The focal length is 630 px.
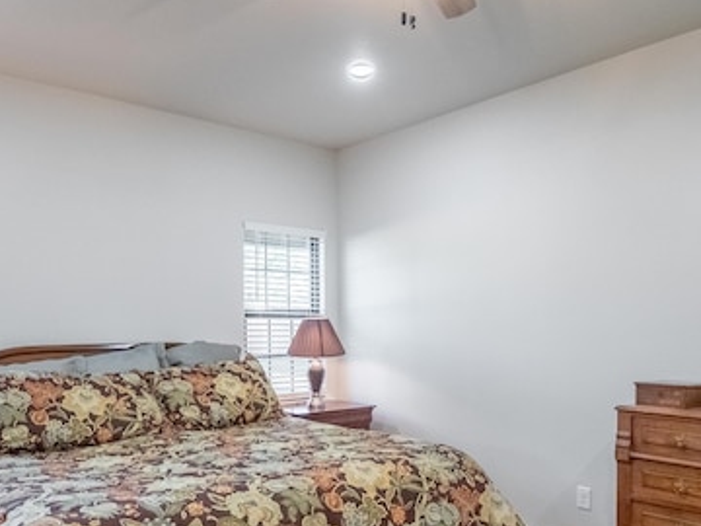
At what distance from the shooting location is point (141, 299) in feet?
12.8

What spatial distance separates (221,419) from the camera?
3.17 metres

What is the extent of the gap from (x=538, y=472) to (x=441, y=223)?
167cm

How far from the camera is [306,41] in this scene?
10.4 ft

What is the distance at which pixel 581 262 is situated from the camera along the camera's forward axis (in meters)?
3.48

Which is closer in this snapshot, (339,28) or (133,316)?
(339,28)

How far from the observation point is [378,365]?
179 inches

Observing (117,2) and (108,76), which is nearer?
(117,2)

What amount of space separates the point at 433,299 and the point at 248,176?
1.56 metres

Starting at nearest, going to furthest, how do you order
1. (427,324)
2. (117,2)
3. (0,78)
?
(117,2) < (0,78) < (427,324)

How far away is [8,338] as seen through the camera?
3371 millimetres

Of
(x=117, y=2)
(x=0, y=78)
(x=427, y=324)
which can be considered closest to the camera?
(x=117, y=2)

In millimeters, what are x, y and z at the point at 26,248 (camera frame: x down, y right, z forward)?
(-75, -1817, 3490)

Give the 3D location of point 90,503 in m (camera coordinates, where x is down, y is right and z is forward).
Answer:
(0.70, -0.76, 1.75)

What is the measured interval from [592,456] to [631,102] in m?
1.84

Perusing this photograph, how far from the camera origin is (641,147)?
3.32m

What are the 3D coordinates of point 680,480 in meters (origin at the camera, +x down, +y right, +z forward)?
(0.91, 1.37, 2.59)

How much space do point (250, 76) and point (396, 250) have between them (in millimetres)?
1575

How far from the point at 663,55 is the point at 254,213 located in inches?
103

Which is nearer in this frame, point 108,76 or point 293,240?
point 108,76

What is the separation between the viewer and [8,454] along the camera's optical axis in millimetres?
2517

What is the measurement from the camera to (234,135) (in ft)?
14.7

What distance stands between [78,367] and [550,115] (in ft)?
9.56
